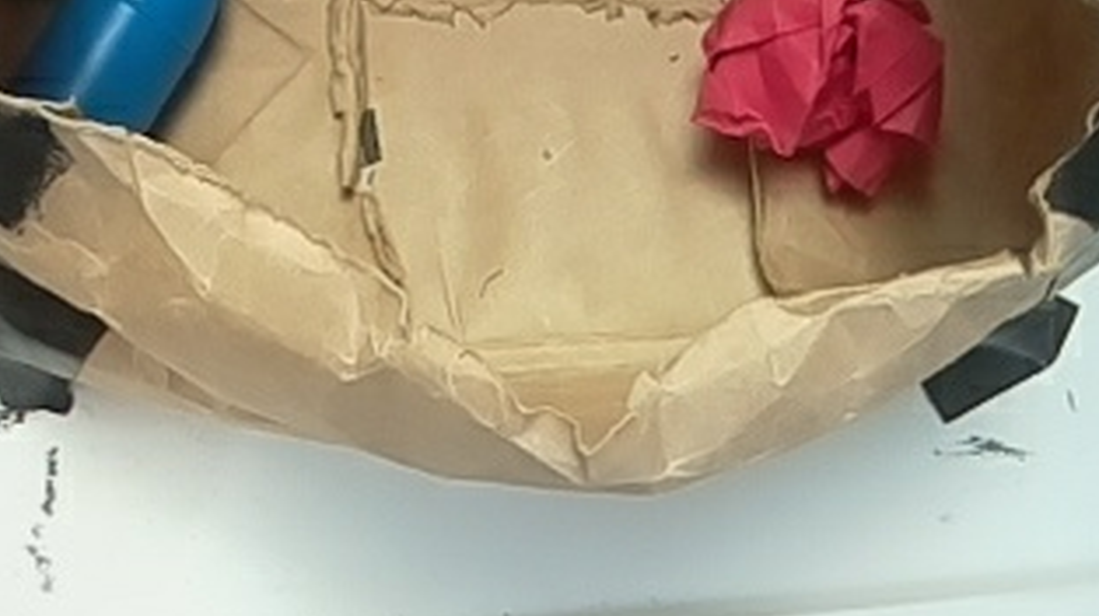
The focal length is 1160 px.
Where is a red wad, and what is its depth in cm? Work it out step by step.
Position in the image: (824, 64)
Endpoints: (722, 8), (940, 111)
Size in the image = sqrt((940 - 722)^2 + (111 - 8)^2) = 241 px
Physical size ≈ 5.5 cm
Distance from the camera = focal length * physical size / size in the image = 1160 * 5.5 / 241 = 26.5 cm
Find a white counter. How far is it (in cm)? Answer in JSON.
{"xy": [505, 589], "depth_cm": 28.7}
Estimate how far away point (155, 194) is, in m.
0.172
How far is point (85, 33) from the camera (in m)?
0.276
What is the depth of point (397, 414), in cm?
17.6
